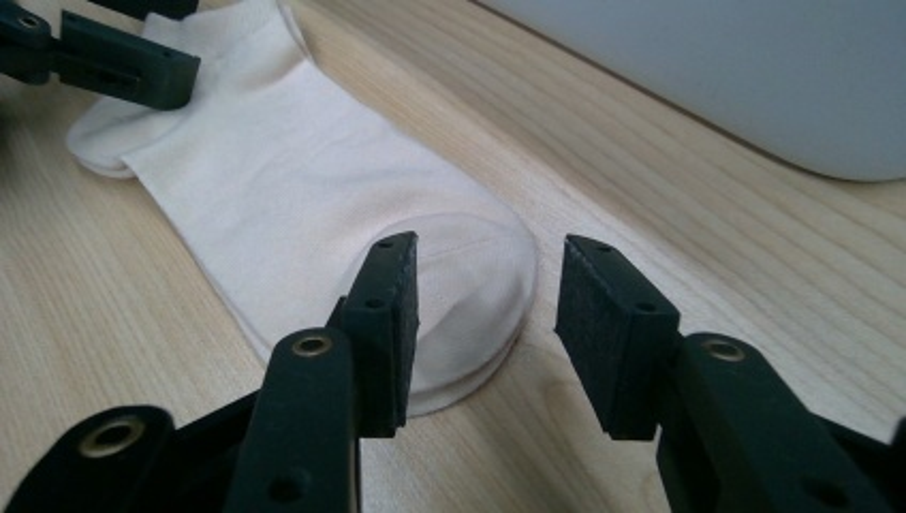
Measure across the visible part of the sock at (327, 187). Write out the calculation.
Real span ≈ 7.8 cm
Edge pixels: (224, 302), (386, 123)
Span in pixels = √((386 − 224)² + (302 − 123)²) = 241 px
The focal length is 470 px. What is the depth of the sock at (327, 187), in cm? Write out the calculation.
Distance from the camera = focal length × real span ÷ span in pixels = 470 × 7.8 ÷ 241 = 15.2 cm
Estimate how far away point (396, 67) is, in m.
0.182
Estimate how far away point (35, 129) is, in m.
0.194
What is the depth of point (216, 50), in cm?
18.4
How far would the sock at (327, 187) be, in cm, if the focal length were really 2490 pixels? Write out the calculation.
Distance from the camera = focal length × real span ÷ span in pixels = 2490 × 7.8 ÷ 241 = 80.6 cm
